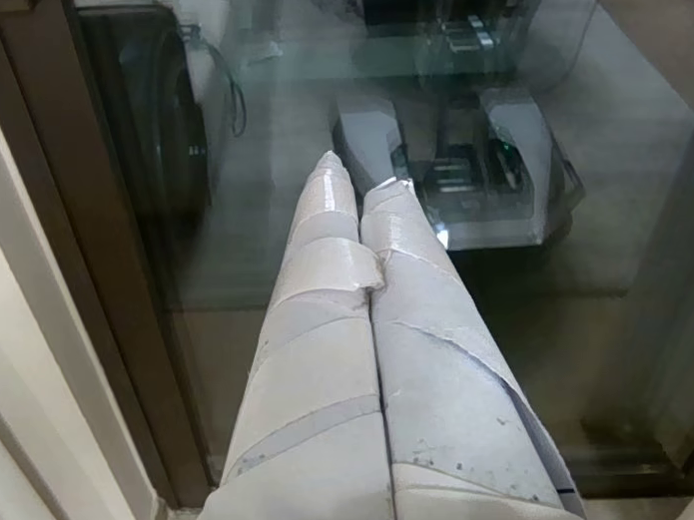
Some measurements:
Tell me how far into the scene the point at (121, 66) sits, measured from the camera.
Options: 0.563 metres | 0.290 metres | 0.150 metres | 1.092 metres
0.563 metres
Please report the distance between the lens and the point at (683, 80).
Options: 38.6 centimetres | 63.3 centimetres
63.3 centimetres
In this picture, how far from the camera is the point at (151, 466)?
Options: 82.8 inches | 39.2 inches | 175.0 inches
39.2 inches
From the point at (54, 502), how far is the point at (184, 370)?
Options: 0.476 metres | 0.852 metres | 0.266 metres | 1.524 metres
0.266 metres
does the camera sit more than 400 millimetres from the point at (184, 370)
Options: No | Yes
Yes
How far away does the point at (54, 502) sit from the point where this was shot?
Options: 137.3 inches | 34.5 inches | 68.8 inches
34.5 inches
